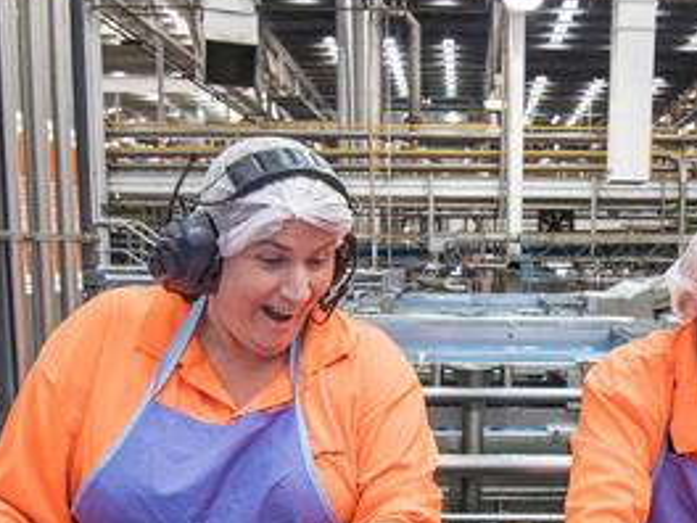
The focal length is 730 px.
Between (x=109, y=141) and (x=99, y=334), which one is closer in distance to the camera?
(x=99, y=334)

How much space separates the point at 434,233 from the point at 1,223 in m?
6.41

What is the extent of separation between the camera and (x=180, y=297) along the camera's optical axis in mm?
1669

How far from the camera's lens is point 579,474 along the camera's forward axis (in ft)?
4.56

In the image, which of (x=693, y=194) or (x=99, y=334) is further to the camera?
(x=693, y=194)

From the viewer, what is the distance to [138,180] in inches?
329

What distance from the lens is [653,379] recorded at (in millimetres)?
1459

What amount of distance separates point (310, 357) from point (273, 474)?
240mm

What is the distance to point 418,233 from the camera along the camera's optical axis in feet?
28.5

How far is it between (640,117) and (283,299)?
6532mm

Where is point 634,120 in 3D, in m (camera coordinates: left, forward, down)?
(-2.88, 7.00, -1.42)

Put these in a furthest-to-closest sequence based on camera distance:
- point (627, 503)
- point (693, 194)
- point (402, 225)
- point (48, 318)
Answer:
point (402, 225) > point (693, 194) > point (48, 318) > point (627, 503)

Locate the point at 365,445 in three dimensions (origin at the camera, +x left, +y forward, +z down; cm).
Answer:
(-4, 148, 37)

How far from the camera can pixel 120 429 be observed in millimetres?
1499

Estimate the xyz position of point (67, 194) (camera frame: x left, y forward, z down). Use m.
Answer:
(0.83, 2.44, -0.20)

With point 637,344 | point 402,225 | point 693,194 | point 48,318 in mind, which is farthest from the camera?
point 402,225

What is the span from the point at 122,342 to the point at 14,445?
0.26 m

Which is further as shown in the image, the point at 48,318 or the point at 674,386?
the point at 48,318

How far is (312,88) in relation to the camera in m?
16.7

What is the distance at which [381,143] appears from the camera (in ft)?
27.5

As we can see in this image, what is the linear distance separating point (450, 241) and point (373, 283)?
72.6 inches

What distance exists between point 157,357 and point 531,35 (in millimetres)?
12323

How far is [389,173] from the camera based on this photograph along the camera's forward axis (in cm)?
818
